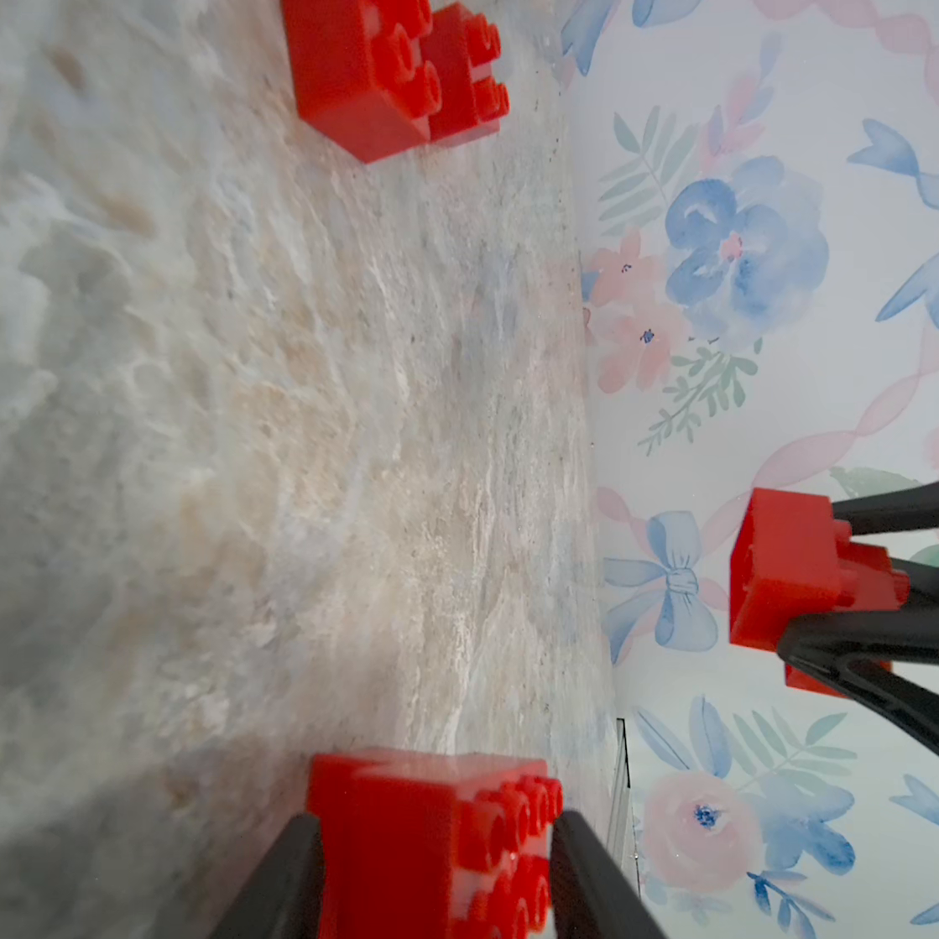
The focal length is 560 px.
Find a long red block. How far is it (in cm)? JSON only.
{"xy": [363, 78], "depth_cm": 11.8}
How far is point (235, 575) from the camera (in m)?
0.099
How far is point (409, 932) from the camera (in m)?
0.083
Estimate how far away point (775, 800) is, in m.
0.588
